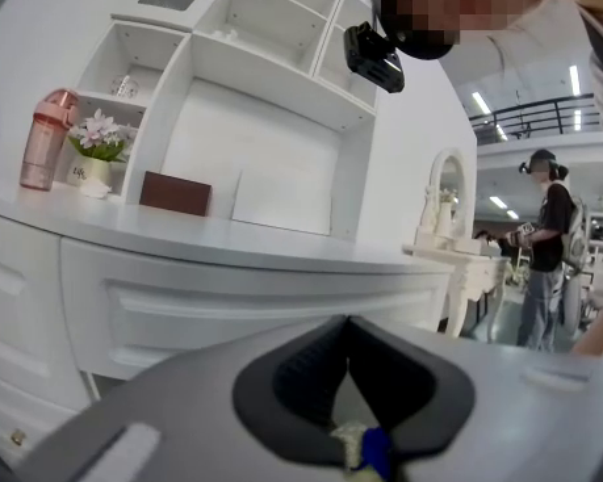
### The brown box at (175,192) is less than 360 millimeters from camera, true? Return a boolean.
false

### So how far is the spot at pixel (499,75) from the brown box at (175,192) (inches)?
about 254 inches

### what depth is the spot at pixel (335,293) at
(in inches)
about 9 inches

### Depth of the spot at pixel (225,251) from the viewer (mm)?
about 186 millimeters

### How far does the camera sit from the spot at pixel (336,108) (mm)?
about 660 millimeters

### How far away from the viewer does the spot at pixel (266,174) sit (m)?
about 0.75 meters

